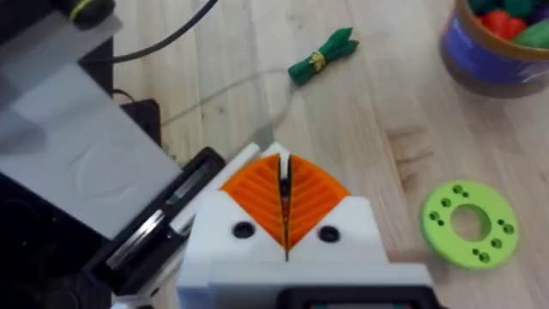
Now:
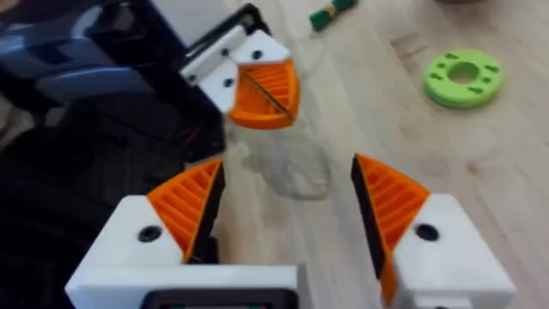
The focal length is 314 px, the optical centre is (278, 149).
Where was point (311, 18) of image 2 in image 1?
[292, 73]
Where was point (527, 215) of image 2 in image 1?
out of view
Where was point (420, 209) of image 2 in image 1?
on the gripper
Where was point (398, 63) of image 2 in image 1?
[392, 170]
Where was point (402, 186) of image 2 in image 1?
on the gripper
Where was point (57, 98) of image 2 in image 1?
out of view
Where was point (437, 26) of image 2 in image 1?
[451, 123]
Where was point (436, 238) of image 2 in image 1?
on the gripper
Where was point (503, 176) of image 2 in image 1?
out of view
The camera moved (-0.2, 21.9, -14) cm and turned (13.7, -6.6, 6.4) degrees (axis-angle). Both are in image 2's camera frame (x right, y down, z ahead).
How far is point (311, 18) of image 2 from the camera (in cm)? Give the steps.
Match in image 1: (292, 73)
Lens distortion: small
Without the rotation = (292, 73) rotated by (-13.7, 6.6, -6.4) degrees = (323, 146)
Disparity in y = 146 - 18 = 128 px
Pixels from centre = 146 - 149 = -3 px
Depth = (focal length * move down - pixels from centre * move ahead) / disparity = (314 * 21.9 - (-3) * (-14)) / 128 = (6876.6 - 42) / 128 = 6834.6 / 128 = 53.4 cm
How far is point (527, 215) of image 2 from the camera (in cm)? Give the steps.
Match in image 1: out of view, so can't triangulate
Estimated depth: about 32.7 cm
